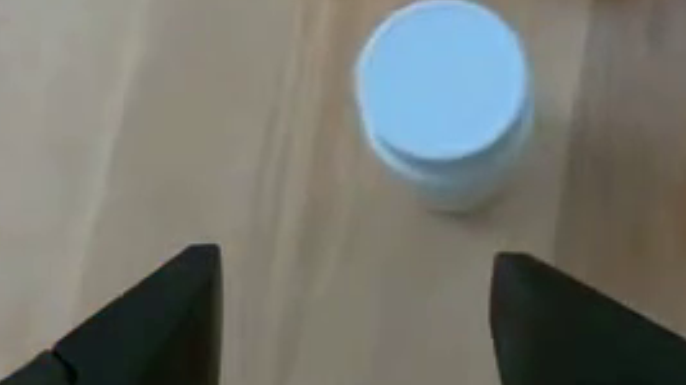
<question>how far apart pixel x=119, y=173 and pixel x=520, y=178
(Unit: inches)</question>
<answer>4.8 inches.</answer>
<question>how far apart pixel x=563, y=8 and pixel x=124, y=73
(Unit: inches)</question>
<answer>5.4 inches.</answer>
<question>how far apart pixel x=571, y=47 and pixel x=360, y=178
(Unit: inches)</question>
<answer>2.8 inches.</answer>
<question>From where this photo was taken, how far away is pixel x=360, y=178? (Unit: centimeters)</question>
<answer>24.7 centimeters.</answer>
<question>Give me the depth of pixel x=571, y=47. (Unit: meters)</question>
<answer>0.243 meters.</answer>
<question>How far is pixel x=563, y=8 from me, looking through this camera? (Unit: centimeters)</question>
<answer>24.5 centimeters.</answer>
